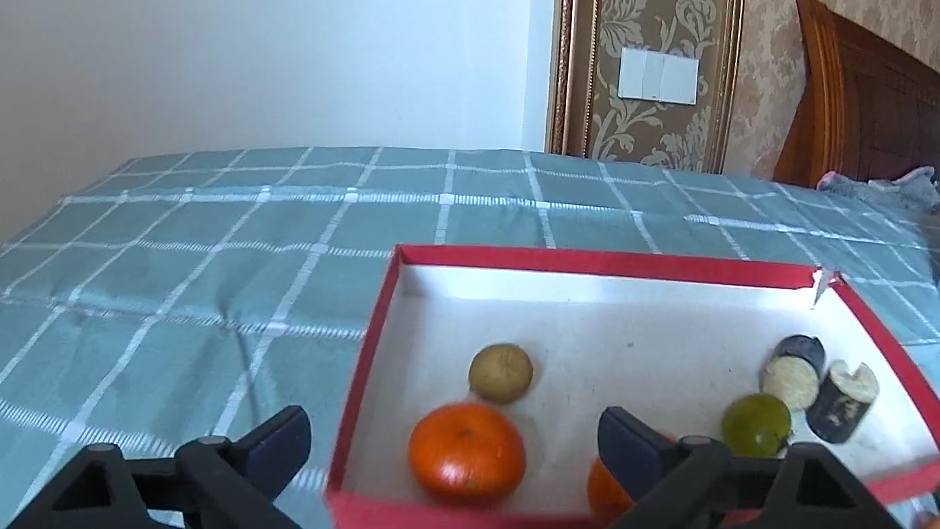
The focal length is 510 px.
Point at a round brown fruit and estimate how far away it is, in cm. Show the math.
Location: (501, 373)
Endpoints: (471, 362), (531, 382)
Span in the image = sqrt((531 - 471)^2 + (382 - 362)^2) = 63 px
Actual span: about 3.0 cm
Depth = focal length * actual span / span in the image = 510 * 3.0 / 63 = 24.3 cm
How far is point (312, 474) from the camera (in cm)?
20.2
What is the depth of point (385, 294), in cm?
27.5
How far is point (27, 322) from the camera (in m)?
0.273
